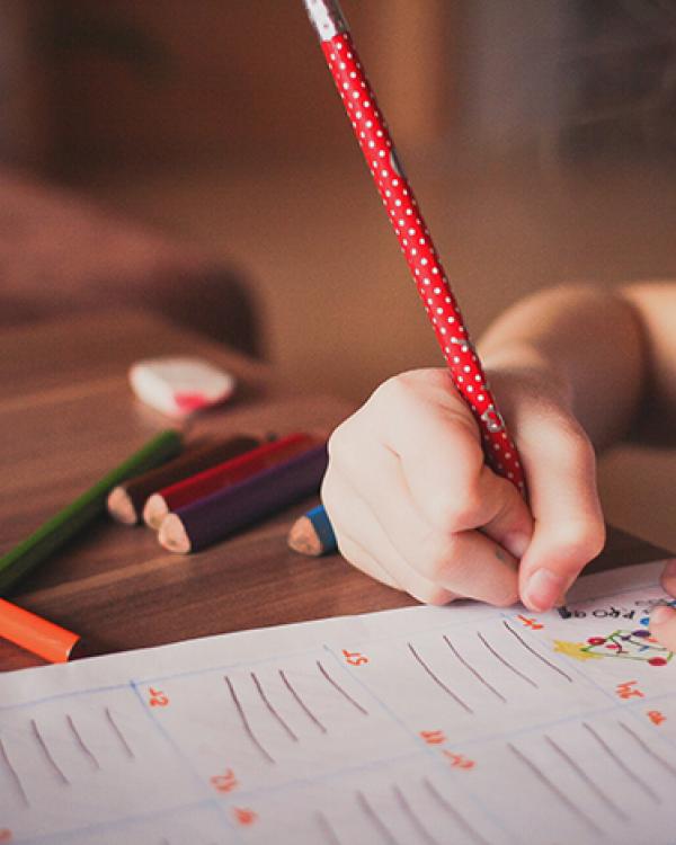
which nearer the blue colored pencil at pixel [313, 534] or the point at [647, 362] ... the blue colored pencil at pixel [313, 534]
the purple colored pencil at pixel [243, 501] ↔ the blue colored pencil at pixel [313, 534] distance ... 3 cm
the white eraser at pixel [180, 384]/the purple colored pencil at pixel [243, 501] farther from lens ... the white eraser
